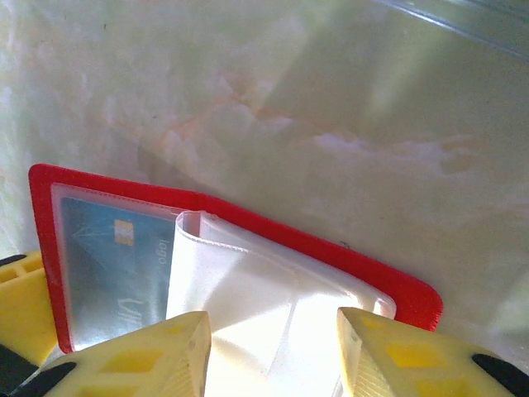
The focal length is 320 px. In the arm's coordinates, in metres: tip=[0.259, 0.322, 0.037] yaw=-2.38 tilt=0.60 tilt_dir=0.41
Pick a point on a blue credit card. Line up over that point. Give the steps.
Blue credit card: pixel (118, 250)
Where the gripper would land: (293, 304)
Gap right in the picture: about -0.078 m
Gap up in the picture: about 0.007 m
Picture right, in the arm's axes = (cos(yaw), sin(yaw)) = (cos(-2.38), sin(-2.38)) = (-0.724, -0.690)
Picture up, in the arm's axes = (-sin(yaw), cos(yaw)) = (0.690, -0.724)
Move = gap right * picture right + gap up * picture up = -0.078 * (-0.724, -0.690) + 0.007 * (0.690, -0.724) = (0.061, 0.049) m
Target = tip + move = (0.259, 0.322) + (0.061, 0.049) = (0.320, 0.371) m
Distance to move = sqrt(0.061^2 + 0.049^2) = 0.078 m
Lined up already (within 0.02 m)? 0.078 >= 0.02, so no
